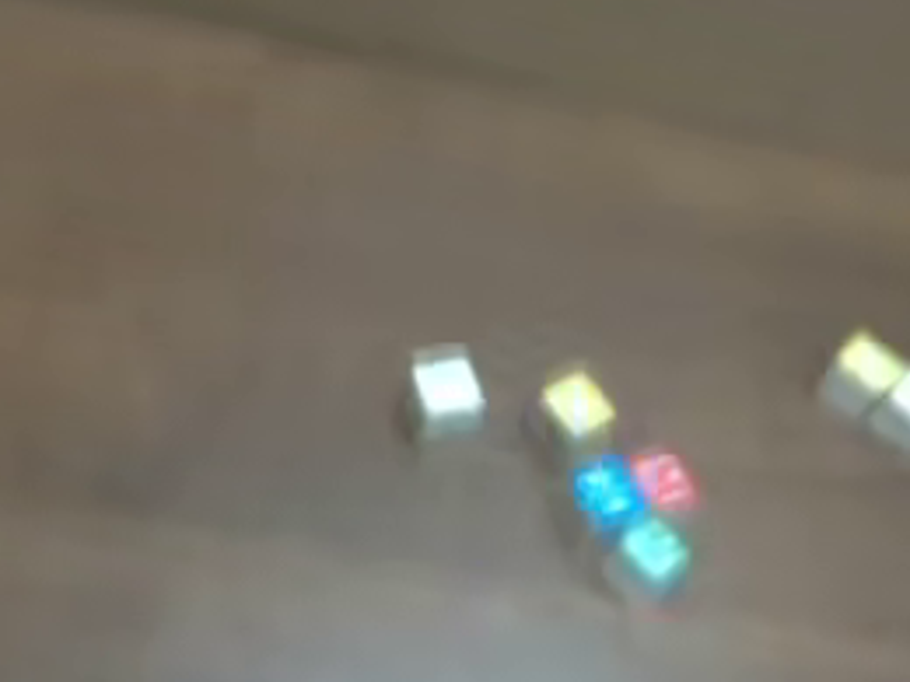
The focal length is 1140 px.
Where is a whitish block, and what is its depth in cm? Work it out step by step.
Position in the image: (442, 379)
Edges: (446, 347), (446, 435)
Size in the image = 435 - 347 = 88 px
Real size: about 4.5 cm
Distance from the camera = focal length * real size / size in the image = 1140 * 4.5 / 88 = 58.3 cm
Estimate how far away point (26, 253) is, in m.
0.62
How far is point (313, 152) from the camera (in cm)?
70.7
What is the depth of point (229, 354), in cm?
60.4
